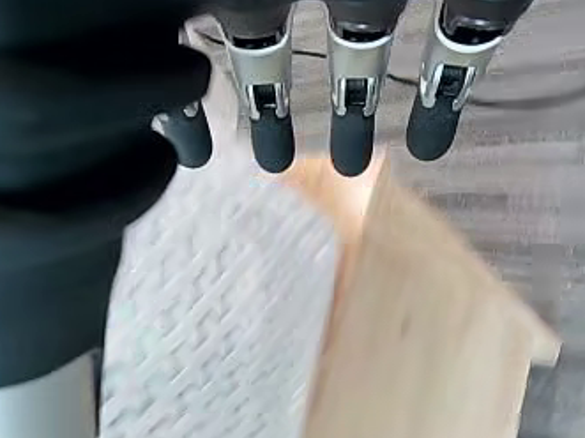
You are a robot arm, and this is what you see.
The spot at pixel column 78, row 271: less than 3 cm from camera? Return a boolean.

false

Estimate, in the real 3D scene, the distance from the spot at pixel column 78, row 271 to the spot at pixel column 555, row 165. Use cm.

69.8 cm

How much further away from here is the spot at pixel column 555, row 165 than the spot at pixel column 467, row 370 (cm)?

27.6 cm

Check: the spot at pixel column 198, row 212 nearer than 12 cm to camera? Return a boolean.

false

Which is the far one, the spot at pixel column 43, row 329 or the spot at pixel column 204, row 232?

the spot at pixel column 204, row 232

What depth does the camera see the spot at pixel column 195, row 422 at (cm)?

21.1 cm

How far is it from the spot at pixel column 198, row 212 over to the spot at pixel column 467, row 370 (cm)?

26.5 cm

